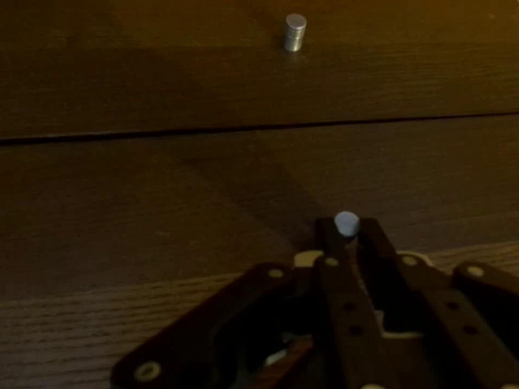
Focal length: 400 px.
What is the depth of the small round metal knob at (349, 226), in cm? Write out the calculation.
Real size ≈ 1.2 cm
Edge pixels: (342, 211), (354, 236)
Apparent size = √((354 - 342)² + (236 - 211)²) = 28 px
Depth = focal length × real size / apparent size = 400 × 1.2 / 28 = 17.1 cm
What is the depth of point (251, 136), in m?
0.196
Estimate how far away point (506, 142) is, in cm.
21.1
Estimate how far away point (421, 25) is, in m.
0.244
